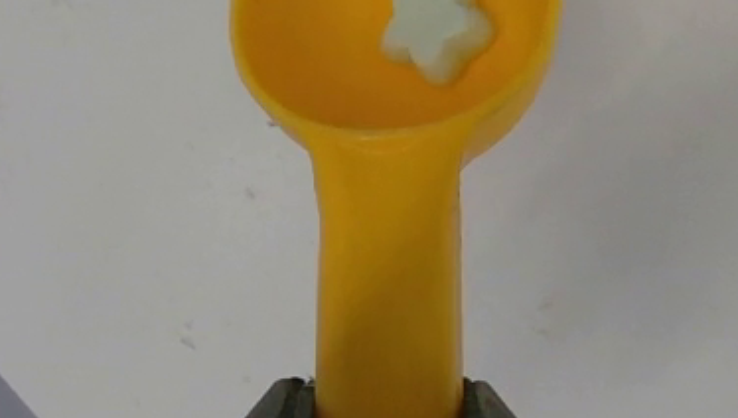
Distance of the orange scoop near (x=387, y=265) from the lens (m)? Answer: 0.13 meters
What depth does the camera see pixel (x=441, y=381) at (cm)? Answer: 12 centimeters
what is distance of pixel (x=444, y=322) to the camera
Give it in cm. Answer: 13 centimeters
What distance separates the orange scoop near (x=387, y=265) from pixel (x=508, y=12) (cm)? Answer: 5 centimeters
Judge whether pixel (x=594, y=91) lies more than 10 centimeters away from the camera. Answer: yes
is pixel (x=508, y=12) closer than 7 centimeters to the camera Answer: no
